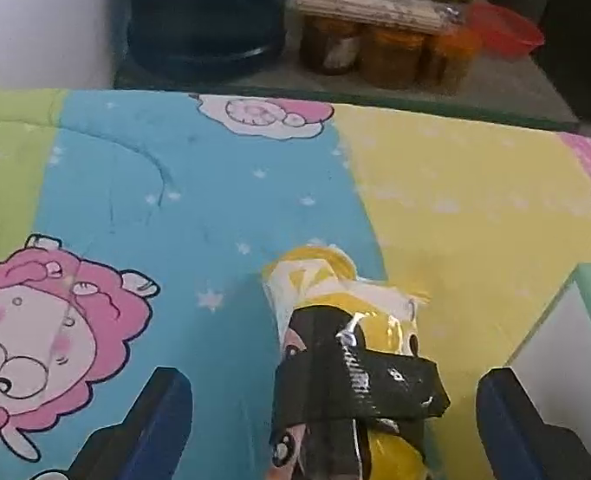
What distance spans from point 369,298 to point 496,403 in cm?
5.4

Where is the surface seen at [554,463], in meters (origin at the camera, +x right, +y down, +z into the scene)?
(0.043, 0.038, 0.078)

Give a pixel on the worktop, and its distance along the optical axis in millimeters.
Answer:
[3,183], 199 millimeters

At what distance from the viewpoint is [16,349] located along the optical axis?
0.15m

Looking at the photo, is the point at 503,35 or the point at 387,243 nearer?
the point at 387,243

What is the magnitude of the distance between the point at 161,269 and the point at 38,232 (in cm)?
5.2

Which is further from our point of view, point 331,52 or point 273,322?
point 331,52

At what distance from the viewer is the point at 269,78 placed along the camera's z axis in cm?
82.7

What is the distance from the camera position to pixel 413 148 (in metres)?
0.24

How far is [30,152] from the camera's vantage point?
0.21m

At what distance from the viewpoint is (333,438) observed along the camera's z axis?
117 mm

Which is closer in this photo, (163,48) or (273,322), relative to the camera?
(273,322)

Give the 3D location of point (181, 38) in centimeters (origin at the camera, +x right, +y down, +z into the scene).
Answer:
(-17.8, -30.6, 76.8)

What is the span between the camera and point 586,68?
1.75 meters

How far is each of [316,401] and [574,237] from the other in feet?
0.51

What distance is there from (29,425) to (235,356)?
67 mm

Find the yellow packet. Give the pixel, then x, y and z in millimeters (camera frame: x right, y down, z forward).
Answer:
(349, 469), at (11, 51, 111)

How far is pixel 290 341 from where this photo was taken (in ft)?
0.45

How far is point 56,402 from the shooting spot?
0.467 ft
